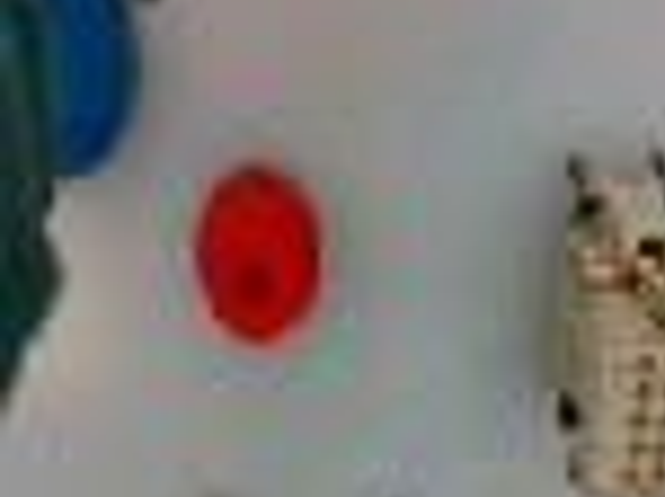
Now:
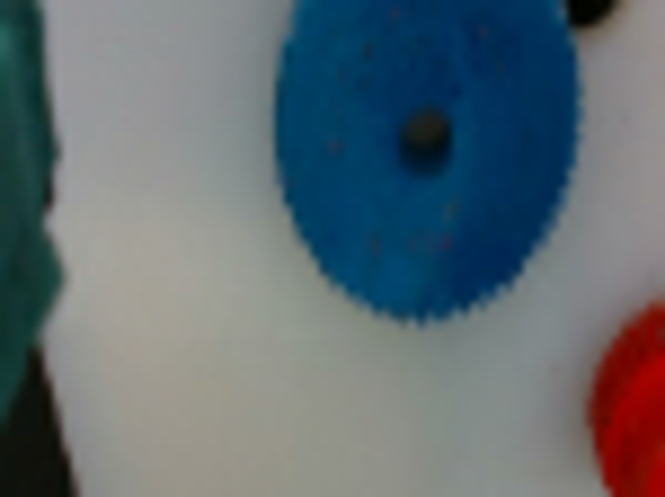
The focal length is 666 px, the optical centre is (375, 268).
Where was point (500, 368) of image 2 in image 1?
out of view
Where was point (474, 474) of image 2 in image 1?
out of view
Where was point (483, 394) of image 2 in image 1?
out of view
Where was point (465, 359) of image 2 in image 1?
out of view
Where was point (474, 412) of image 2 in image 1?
out of view
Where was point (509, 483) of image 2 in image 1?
out of view
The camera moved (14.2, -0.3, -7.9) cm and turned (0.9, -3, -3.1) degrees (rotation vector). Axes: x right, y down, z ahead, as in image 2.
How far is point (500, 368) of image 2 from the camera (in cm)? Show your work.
Same point in image 1: out of view, so can't triangulate
Depth by eye ≈ 34.7 cm
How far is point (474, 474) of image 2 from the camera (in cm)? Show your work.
Same point in image 1: out of view, so can't triangulate
Depth by eye ≈ 36.1 cm
